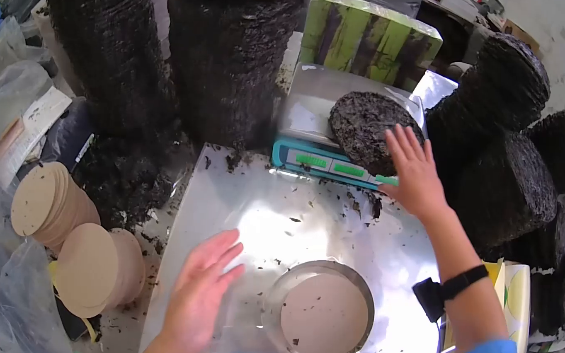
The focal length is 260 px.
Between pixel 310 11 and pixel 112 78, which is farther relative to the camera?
pixel 310 11

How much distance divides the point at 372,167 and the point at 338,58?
1.231ft

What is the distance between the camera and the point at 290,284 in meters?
0.37

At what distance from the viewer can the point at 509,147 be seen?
32.7 cm

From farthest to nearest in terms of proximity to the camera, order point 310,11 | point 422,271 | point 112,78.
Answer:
point 310,11
point 422,271
point 112,78

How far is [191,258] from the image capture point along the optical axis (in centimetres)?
27.2

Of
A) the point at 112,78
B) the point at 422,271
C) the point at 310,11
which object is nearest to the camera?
the point at 112,78

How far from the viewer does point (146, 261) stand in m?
0.44

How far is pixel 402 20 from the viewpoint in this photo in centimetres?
49.1

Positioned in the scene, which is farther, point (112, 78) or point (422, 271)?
point (422, 271)

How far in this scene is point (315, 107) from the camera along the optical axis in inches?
19.89

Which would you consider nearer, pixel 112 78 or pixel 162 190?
pixel 112 78

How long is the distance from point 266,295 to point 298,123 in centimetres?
30.9

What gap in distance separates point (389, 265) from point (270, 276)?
235 mm

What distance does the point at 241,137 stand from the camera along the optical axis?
0.54 meters

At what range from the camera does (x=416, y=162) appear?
36.3 centimetres

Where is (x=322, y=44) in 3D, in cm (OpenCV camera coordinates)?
(10.4, -35.2, 60.9)

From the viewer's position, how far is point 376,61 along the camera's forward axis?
0.60m

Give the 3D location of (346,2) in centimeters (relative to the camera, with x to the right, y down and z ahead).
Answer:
(15.1, -42.9, 50.3)

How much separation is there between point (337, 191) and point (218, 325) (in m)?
0.35

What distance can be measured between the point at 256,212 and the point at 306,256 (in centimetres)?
12.9

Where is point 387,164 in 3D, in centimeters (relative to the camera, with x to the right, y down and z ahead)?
(18.4, -2.3, 42.0)

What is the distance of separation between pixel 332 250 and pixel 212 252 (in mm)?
249
